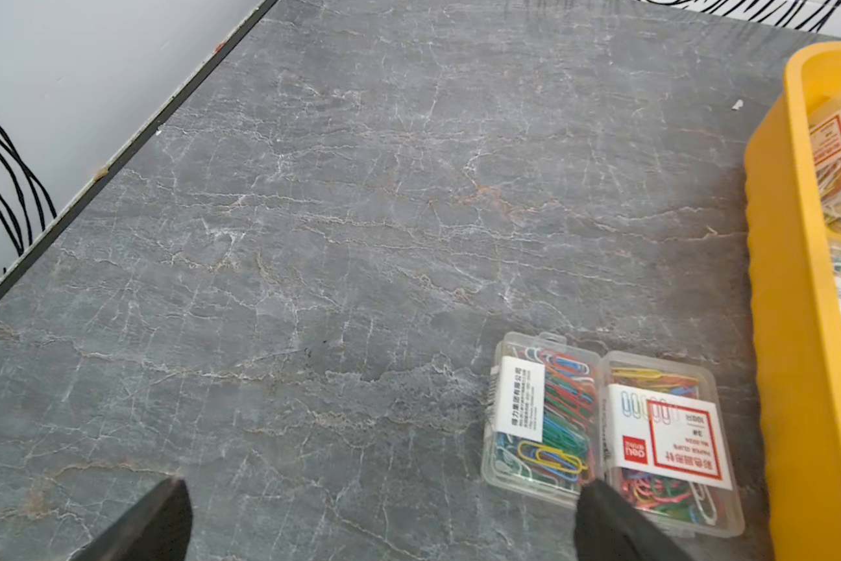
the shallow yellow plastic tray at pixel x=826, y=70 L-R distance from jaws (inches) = right by 11.0
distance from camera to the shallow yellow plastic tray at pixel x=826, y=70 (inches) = 10.8
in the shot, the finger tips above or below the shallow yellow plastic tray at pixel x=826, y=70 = below
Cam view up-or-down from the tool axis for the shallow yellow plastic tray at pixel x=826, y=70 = up
